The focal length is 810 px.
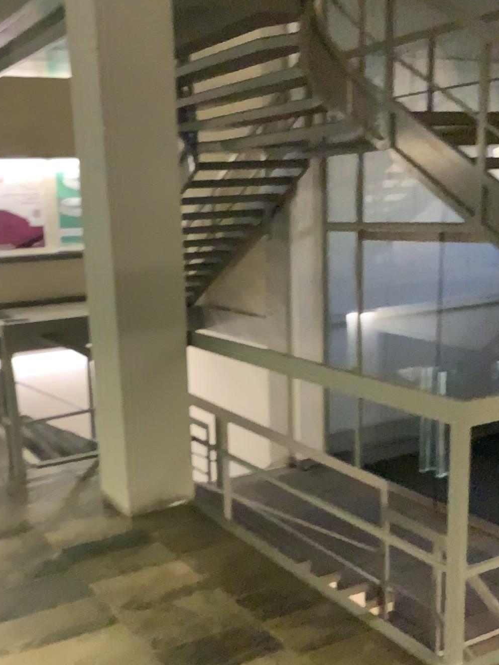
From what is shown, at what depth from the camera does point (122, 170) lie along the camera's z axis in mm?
3753

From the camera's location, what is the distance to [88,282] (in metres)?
4.01

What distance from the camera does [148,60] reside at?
12.0ft

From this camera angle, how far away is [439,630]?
103 inches

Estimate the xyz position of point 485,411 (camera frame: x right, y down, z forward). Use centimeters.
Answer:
(75, 25, 260)

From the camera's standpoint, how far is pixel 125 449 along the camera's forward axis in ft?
12.9

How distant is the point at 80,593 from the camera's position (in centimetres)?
316

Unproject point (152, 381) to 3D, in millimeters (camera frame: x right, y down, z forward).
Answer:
(-470, 237, 3900)

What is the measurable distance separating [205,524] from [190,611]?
2.77 feet

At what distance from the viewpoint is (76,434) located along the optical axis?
476cm

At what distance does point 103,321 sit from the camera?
3965 millimetres

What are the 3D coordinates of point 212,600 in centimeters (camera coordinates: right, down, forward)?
(-14, 104, 309)

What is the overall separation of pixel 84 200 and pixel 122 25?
31.0 inches

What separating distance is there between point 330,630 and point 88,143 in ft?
7.86

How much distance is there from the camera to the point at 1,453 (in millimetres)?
4621
